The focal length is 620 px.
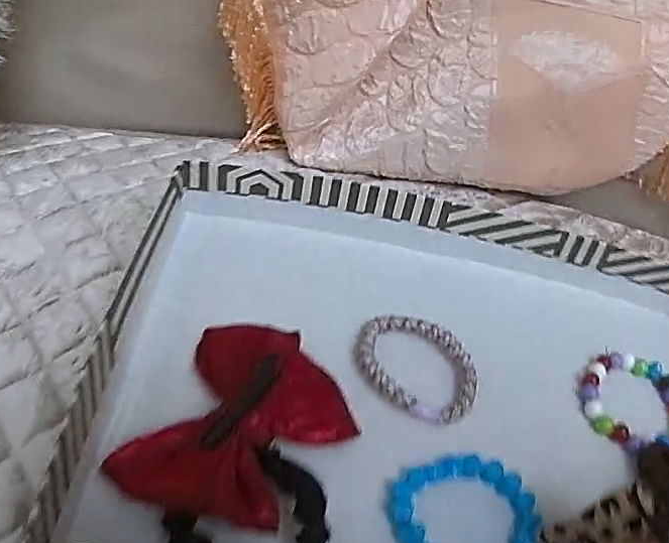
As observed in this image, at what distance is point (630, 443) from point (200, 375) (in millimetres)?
210

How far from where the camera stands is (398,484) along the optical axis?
0.232 metres

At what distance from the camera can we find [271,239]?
13.44 inches

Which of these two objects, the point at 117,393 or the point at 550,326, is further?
the point at 550,326

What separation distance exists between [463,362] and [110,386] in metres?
0.159

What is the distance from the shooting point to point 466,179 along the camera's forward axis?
418 millimetres

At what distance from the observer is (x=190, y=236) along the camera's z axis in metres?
0.333

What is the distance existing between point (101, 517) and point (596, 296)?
0.302m

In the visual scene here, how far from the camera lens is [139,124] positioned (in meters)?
0.473

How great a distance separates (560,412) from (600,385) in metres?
0.037

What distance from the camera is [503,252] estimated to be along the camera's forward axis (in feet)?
1.155

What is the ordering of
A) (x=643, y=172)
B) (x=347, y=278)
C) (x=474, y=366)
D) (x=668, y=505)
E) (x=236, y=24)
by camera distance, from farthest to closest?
(x=643, y=172)
(x=236, y=24)
(x=347, y=278)
(x=474, y=366)
(x=668, y=505)

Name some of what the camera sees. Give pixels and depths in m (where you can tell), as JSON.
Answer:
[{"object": "grey braided band", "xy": [416, 368]}, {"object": "blue bead bracelet", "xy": [461, 509]}, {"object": "red bow", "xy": [239, 430], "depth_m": 0.220}, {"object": "striped-rim tray", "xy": [466, 224], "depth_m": 0.343}, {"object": "black scrunchie", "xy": [311, 534], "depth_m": 0.201}, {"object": "multicolour bead bracelet", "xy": [633, 403]}]

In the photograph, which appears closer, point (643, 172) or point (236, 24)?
point (236, 24)

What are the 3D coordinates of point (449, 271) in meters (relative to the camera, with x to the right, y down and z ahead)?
(0.064, -0.001, 0.347)

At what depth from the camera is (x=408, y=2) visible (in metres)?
0.357

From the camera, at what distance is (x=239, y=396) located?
0.230 metres

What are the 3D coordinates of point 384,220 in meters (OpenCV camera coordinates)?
(0.028, -0.029, 0.345)
